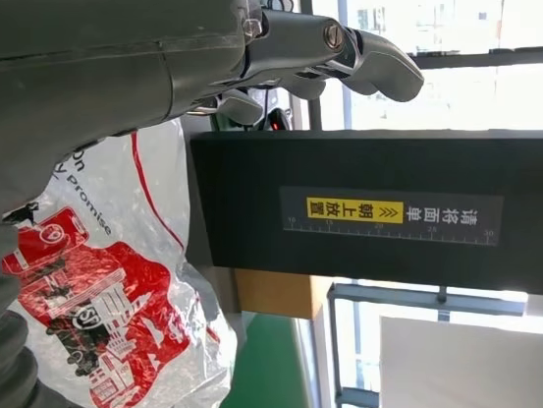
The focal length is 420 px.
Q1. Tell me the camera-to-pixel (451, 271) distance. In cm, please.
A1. 38.7 centimetres from the camera.

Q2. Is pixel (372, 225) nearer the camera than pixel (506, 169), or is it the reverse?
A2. Pixel (506, 169), it seems.

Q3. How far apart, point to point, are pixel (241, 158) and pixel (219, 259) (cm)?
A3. I'd say 12.7 centimetres.

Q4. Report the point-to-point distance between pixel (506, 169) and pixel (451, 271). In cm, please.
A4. Just about 10.9 centimetres.

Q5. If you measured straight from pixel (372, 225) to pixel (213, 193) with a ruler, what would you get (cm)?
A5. Approximately 17.2 centimetres.

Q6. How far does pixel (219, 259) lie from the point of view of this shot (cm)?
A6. Around 49.2 centimetres.

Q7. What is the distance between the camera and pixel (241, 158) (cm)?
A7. Its depth is about 43.2 centimetres.

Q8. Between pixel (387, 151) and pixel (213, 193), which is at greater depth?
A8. Pixel (213, 193) is farther.

